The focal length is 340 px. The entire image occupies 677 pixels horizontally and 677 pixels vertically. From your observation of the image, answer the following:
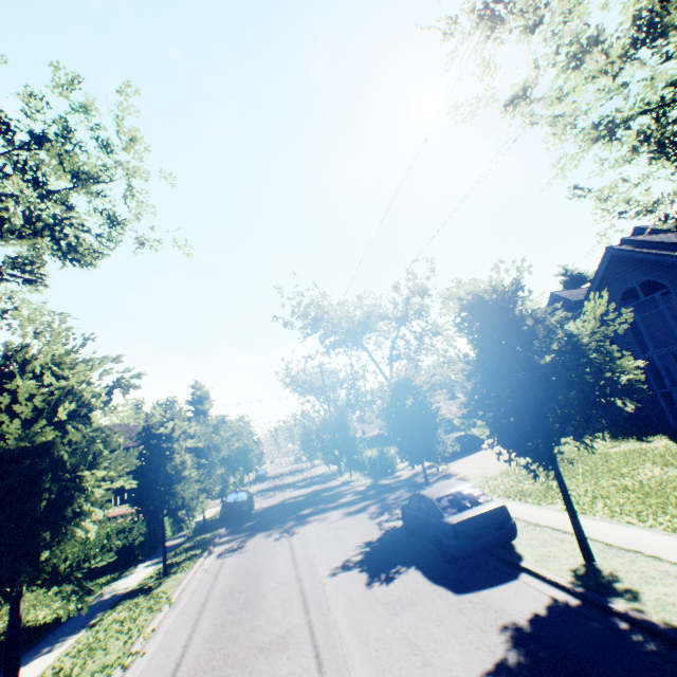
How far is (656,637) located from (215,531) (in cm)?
1985

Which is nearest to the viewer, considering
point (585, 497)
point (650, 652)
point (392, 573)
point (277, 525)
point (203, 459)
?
point (650, 652)

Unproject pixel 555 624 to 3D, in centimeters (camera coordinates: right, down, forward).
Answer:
(366, 482, 570)

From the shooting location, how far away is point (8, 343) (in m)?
6.56

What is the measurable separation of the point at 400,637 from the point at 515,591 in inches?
103

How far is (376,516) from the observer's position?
15.5 m

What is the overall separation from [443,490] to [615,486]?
719cm

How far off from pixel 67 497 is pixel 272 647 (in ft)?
16.1

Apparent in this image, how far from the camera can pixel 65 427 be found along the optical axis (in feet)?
20.4

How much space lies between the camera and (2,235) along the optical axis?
8969mm

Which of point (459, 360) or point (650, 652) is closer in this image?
point (650, 652)

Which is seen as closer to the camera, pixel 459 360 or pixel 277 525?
pixel 459 360

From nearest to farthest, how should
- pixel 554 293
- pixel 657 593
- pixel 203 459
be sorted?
pixel 657 593
pixel 203 459
pixel 554 293

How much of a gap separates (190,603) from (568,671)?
9.72 m

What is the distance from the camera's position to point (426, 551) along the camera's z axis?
10.1 metres

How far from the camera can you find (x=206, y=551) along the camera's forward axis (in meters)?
15.2

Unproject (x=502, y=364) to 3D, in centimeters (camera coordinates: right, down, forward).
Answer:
(387, 61, 797)

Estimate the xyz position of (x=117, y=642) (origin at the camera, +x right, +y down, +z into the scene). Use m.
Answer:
(-5.32, 7.34, 8.17)

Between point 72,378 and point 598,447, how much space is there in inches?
874

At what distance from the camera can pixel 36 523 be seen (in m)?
5.74

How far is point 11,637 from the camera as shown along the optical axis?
5801mm

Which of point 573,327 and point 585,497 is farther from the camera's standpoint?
point 585,497

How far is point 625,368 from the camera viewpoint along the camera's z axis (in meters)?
7.75
